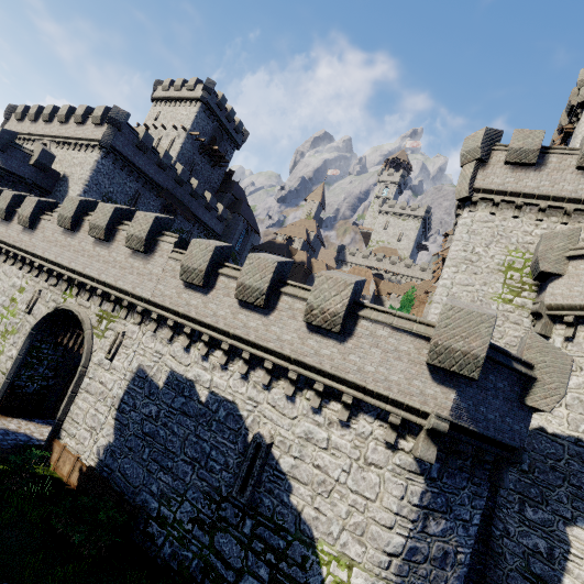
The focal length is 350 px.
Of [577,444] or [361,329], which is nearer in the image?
[361,329]

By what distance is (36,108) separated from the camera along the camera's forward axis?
3694 centimetres

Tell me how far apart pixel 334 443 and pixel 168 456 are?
6.56 meters

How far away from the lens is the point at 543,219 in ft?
60.1

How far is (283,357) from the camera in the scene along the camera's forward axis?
489 inches

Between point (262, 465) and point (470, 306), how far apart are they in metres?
8.37

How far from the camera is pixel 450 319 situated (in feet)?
33.8

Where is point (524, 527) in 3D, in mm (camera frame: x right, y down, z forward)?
(8372, 8549, 13410)

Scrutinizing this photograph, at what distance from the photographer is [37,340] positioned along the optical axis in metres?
18.6

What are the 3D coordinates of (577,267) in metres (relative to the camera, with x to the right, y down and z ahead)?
(11.55, -0.98, 15.14)

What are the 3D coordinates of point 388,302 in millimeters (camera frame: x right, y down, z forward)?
(15633, 1809, 58799)

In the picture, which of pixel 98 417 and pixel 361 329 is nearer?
pixel 361 329

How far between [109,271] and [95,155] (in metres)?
21.2

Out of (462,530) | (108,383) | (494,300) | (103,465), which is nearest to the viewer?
(462,530)

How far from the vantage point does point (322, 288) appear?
39.5 ft

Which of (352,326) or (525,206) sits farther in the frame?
(525,206)

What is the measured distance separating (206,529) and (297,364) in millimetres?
6499

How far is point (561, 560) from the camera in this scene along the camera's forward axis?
1215cm

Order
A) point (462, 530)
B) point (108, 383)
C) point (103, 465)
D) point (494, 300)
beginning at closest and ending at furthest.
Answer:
point (462, 530), point (103, 465), point (108, 383), point (494, 300)

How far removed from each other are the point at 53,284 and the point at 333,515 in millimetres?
17855

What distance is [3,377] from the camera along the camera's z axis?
18.0m

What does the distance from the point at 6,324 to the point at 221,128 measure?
42.4 meters

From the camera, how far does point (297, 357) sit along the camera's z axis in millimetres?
12106
